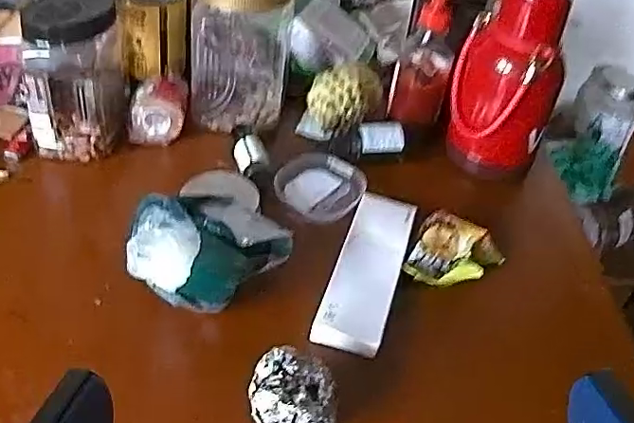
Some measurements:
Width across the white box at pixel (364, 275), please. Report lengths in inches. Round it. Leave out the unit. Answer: 2
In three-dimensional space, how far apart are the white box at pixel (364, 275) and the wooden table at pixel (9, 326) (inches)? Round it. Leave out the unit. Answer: 11
